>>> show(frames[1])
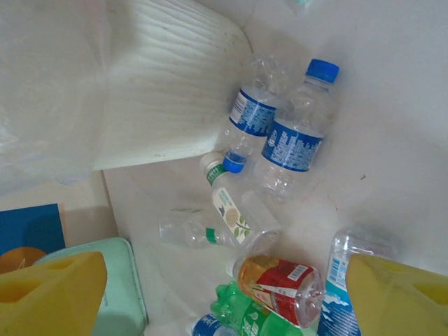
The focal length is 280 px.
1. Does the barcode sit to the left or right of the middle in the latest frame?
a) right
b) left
a) right
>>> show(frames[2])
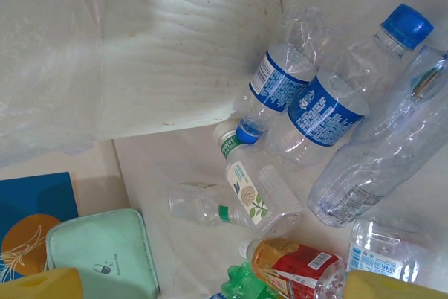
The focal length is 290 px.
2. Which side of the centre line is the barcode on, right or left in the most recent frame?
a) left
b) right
b) right
